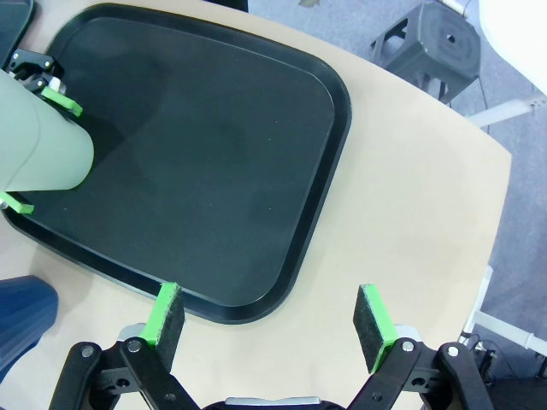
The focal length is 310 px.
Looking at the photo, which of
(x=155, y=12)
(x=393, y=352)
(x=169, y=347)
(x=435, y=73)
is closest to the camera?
(x=393, y=352)

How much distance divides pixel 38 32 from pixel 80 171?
0.709ft

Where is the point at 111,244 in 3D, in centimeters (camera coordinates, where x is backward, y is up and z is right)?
(-27.0, -3.1, -15.7)

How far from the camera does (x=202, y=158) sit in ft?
0.908

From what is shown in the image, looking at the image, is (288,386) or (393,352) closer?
(393,352)

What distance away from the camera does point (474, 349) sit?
48.12 inches

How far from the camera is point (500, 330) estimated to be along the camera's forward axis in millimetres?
991

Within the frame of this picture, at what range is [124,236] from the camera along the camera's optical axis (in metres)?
0.271

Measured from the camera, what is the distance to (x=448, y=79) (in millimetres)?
862

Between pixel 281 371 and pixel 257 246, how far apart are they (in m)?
0.136

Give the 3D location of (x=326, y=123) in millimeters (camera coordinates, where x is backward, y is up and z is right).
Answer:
(-287, 86, 50)

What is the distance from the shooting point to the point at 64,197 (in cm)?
26.3

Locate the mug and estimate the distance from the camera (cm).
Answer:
(17, 317), 18.6 cm

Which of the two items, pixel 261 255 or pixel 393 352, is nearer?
pixel 393 352

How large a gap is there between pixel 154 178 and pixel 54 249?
0.424 ft

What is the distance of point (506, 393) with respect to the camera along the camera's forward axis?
1.133 metres

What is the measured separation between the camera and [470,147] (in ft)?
1.014

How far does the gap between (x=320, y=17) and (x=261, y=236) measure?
1223 mm

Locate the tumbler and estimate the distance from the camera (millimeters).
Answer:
(38, 141), 160 millimeters
